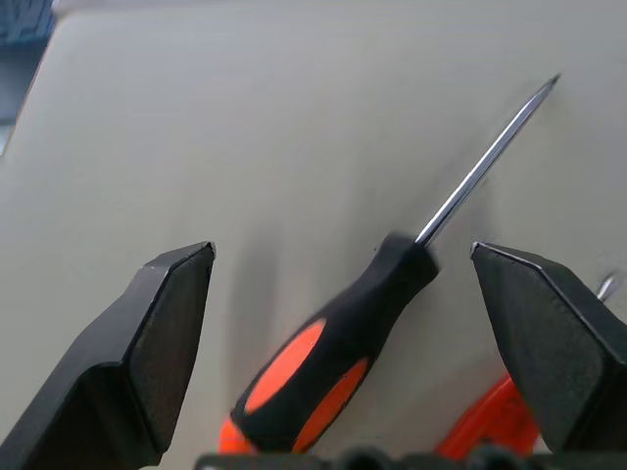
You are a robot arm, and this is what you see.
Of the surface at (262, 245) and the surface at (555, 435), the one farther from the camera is the surface at (262, 245).
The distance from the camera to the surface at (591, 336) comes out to 6.2 cm.
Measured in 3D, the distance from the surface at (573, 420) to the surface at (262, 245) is 9.9 cm.
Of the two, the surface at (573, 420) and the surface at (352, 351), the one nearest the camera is the surface at (573, 420).
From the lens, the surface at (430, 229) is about 12.7 cm away.
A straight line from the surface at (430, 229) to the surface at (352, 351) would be 5.1 cm long.
